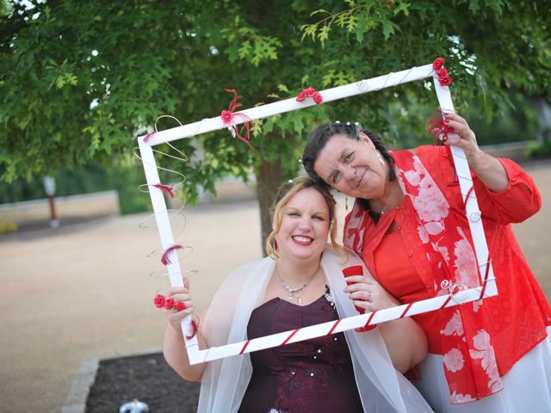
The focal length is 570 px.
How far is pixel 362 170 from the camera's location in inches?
100

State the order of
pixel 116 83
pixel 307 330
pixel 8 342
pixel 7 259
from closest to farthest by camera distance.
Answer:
pixel 307 330 < pixel 116 83 < pixel 8 342 < pixel 7 259

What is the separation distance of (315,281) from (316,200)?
40 cm

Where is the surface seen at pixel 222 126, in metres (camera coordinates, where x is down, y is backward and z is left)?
(-0.35, -2.47, 0.23)

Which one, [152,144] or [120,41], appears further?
[120,41]

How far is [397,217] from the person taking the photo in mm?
2650

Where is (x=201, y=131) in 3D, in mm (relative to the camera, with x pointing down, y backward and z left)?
(-326, -2461, 322)

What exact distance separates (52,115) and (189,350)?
216 cm

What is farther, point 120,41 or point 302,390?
point 120,41

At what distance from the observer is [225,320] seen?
2711mm

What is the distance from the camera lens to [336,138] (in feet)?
8.37

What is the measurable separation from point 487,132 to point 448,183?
26.7 metres

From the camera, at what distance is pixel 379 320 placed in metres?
2.38

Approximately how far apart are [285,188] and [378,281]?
65 centimetres

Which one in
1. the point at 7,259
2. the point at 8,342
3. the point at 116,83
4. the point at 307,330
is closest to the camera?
the point at 307,330

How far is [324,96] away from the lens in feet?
8.25

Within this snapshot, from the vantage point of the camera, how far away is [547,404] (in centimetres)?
253

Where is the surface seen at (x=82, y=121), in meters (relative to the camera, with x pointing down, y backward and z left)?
(-0.57, -3.83, 1.30)

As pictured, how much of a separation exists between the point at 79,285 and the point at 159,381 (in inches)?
201

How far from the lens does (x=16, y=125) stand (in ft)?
12.7

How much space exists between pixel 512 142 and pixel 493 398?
1096 inches

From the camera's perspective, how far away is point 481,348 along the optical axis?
2492 mm
